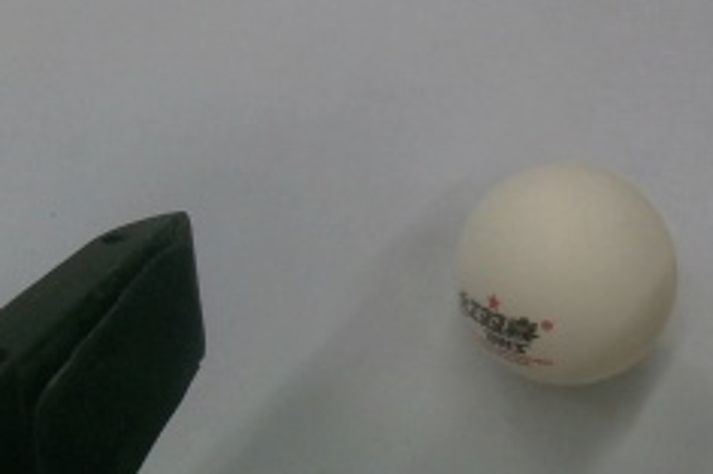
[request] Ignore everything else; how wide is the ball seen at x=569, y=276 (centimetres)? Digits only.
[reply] 3.7
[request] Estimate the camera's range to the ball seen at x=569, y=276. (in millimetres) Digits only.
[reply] 104
